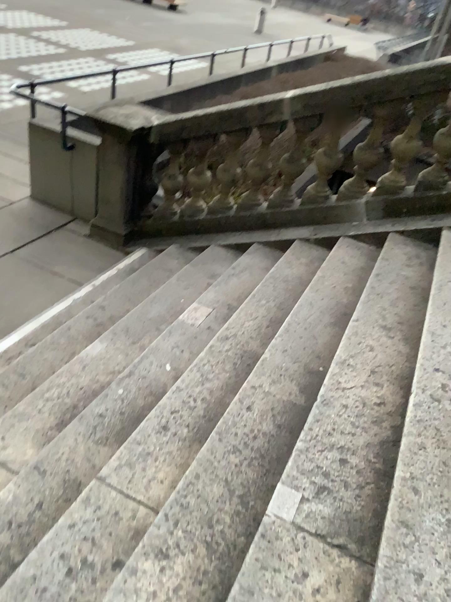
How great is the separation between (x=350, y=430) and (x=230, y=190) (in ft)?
8.96

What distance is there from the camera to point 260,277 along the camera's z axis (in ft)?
11.2

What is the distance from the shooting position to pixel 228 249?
162 inches

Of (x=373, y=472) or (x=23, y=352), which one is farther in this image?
(x=23, y=352)

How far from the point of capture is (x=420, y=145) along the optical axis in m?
3.46

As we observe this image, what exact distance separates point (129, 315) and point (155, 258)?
102 centimetres

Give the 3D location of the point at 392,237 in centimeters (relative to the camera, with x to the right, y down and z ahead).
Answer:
(119, -40, 353)

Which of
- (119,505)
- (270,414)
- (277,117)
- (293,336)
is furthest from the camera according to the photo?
(277,117)

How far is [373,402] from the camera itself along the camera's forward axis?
2016 mm

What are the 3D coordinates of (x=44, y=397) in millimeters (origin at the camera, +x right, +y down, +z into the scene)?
(-911, 520, 2516)

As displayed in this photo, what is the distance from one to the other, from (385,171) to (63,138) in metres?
2.87

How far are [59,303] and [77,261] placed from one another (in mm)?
680

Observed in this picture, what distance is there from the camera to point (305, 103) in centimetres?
359

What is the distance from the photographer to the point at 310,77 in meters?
3.54

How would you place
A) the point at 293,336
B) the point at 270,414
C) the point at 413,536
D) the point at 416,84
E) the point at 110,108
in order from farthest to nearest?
1. the point at 110,108
2. the point at 416,84
3. the point at 293,336
4. the point at 270,414
5. the point at 413,536

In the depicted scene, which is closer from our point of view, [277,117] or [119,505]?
[119,505]

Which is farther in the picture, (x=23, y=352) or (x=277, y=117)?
(x=277, y=117)

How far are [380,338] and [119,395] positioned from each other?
4.23 feet

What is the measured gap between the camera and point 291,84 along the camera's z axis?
11.8ft

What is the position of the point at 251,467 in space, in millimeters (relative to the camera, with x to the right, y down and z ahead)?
(97, 632, 1815)

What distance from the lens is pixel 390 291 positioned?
9.23ft

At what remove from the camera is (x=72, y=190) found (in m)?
4.80

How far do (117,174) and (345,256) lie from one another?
2.11 metres
